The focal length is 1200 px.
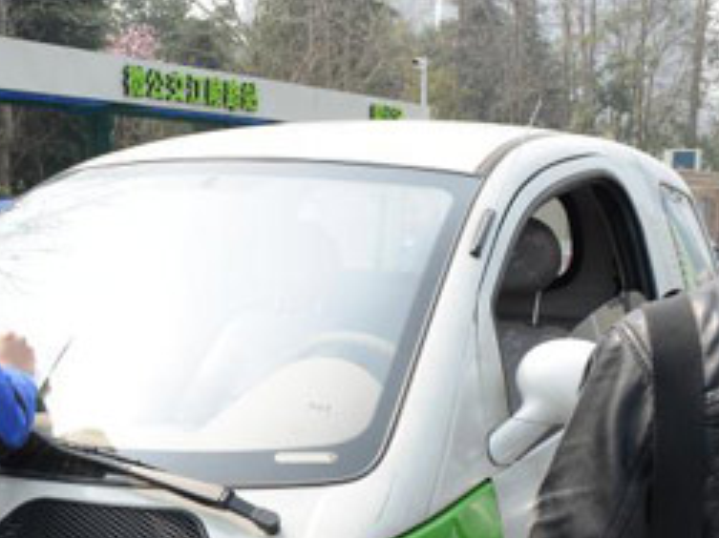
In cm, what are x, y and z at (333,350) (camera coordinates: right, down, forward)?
(-5, 17, 248)

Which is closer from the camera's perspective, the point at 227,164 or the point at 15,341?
the point at 15,341

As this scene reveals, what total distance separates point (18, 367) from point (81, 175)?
3.39 feet

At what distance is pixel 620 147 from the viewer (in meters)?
3.54

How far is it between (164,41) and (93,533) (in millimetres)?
45999

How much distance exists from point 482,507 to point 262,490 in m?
0.45

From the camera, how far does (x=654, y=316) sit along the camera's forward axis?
4.66 feet

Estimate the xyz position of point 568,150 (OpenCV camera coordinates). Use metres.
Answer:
(0.51, -0.29, 3.11)

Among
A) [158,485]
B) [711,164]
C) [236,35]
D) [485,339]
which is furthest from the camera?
[711,164]

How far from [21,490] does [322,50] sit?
3650 centimetres

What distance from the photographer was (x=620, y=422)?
1380mm

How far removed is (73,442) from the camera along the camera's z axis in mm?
2280

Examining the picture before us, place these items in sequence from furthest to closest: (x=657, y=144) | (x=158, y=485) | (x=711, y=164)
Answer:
1. (x=711, y=164)
2. (x=657, y=144)
3. (x=158, y=485)

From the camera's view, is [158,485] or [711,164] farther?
[711,164]

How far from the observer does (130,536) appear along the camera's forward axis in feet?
6.74

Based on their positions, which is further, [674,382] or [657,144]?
[657,144]

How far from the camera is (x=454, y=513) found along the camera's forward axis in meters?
2.23

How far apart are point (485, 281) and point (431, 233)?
0.58ft

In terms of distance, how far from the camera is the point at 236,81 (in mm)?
22671

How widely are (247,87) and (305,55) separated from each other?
1545 centimetres

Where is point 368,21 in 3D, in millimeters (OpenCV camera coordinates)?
(205, -8464, 42845)

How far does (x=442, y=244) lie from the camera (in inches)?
102

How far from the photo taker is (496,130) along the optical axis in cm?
319
